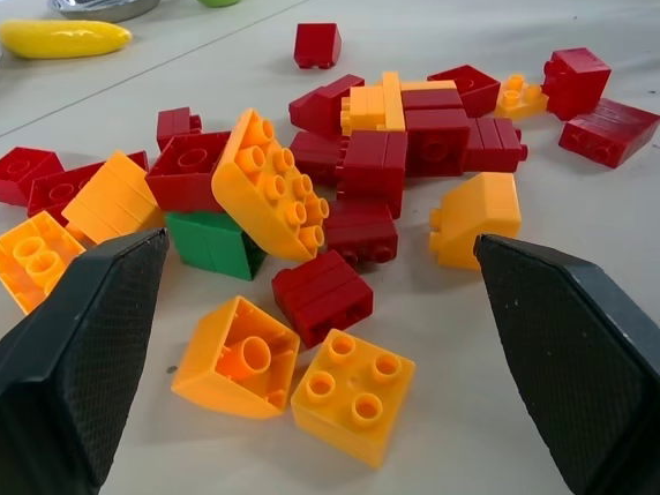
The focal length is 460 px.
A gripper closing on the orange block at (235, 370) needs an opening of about 0.037 m.
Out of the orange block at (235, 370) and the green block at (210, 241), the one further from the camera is the green block.
